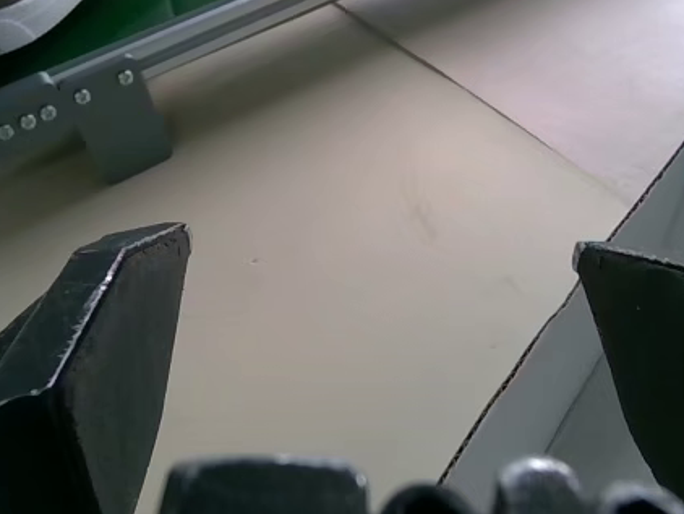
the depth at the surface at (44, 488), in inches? It's roughly 2.4 inches from the lens.
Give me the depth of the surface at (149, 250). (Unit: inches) 3.3 inches, roughly.
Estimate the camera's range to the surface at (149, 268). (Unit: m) About 0.084 meters from the camera.
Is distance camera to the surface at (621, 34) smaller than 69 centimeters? yes
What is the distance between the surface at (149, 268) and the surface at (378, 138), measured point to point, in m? Somewhere around 0.277 meters.
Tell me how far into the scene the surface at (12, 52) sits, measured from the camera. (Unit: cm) The surface at (12, 52) sits about 30.6 centimeters away.
